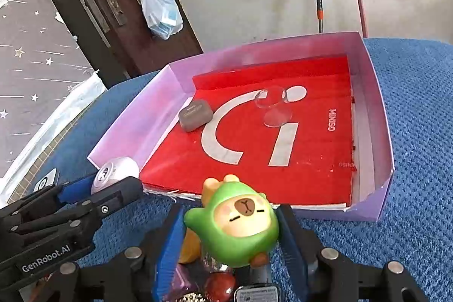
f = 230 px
Q1. In a y-up frame laid over the photo, is the y component of the offset vector from the green avocado-shaped toy at x=236, y=226 toward the red bead at x=220, y=286 positive or negative?
A1. Negative.

Q2. Assuming they are the same real size, which would fill more of this camera's frame, the green avocado-shaped toy at x=236, y=226 or the red bead at x=220, y=286?
A2. The green avocado-shaped toy.

Q3. If a fog effect that thickens with distance were added to this image, which of the green avocado-shaped toy at x=236, y=226 or the red bead at x=220, y=286 would stay more clearly visible?
A3. The green avocado-shaped toy.

